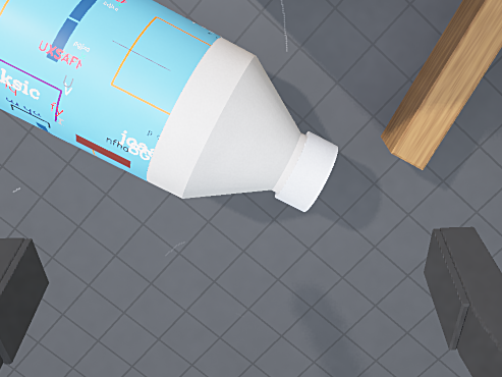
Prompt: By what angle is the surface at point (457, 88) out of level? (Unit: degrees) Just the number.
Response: 0

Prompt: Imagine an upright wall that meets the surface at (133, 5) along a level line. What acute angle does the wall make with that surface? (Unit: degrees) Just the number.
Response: 25

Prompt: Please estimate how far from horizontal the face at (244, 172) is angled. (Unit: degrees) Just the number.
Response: 36

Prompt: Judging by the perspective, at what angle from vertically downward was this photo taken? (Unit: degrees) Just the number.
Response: 19

